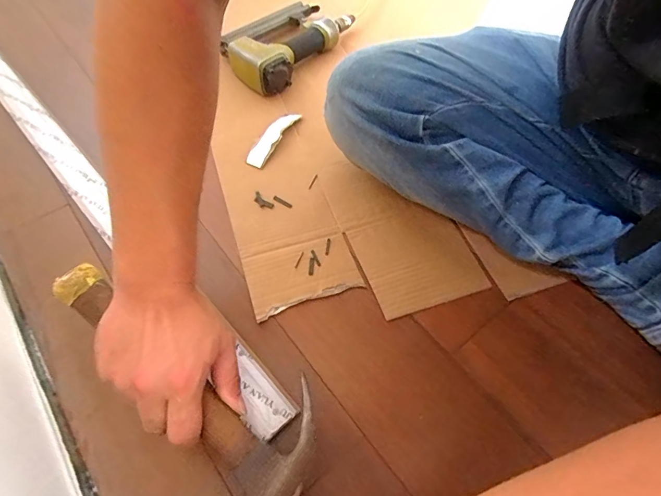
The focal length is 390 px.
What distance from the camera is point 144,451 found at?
0.362 metres

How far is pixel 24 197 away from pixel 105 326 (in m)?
0.353

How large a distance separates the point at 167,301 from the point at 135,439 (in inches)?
6.30

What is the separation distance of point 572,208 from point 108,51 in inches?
17.97

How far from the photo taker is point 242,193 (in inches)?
20.77

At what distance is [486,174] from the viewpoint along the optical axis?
41.9 cm

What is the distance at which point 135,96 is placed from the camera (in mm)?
258

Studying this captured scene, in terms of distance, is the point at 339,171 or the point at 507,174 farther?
the point at 339,171

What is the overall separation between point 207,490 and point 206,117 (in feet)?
1.084

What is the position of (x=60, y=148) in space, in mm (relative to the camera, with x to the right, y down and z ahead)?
(-386, -143, 560)

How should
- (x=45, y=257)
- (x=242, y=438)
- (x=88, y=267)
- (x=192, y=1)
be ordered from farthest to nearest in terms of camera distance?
1. (x=45, y=257)
2. (x=88, y=267)
3. (x=242, y=438)
4. (x=192, y=1)

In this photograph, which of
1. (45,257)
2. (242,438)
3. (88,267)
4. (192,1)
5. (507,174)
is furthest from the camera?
(45,257)

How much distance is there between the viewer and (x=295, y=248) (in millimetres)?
483

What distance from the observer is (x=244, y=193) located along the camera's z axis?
0.527 meters

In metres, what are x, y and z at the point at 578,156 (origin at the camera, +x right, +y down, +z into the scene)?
(0.259, -0.096, 0.409)

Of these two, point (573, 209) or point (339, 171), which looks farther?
point (339, 171)

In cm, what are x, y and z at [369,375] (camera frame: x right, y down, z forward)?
(4.1, 13.2, 40.6)

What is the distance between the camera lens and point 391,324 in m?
0.433

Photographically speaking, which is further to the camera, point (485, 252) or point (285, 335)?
point (485, 252)

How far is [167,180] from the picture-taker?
0.287 metres

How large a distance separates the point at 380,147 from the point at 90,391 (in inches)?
15.65

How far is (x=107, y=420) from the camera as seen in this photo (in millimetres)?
375

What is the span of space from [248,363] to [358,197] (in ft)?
0.862
